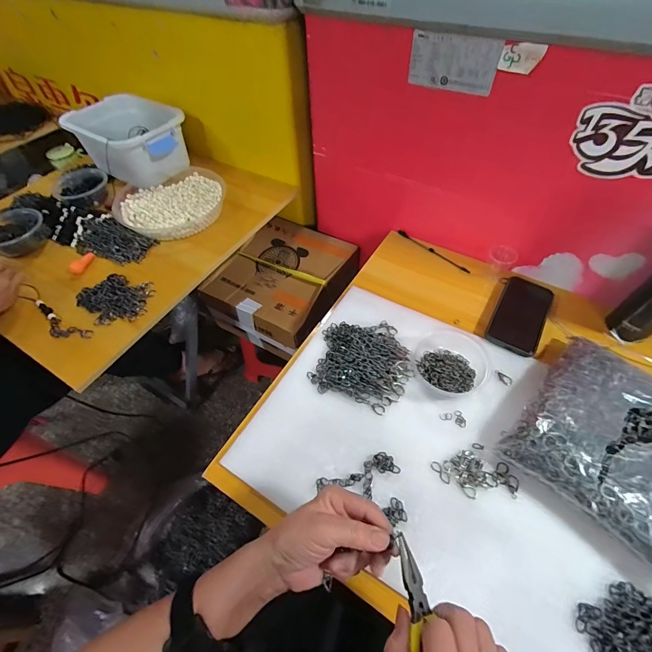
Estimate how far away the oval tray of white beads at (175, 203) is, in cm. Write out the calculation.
Endpoints: (115, 218), (225, 185)
Physical span ≈ 26.6 cm
Span in pixels = √((225 - 115)² + (218 - 185)²) = 115 px
Focal length ≈ 330 px
Distance = focal length · physical span / span in pixels = 330 · 26.6 / 115 = 76.3 cm
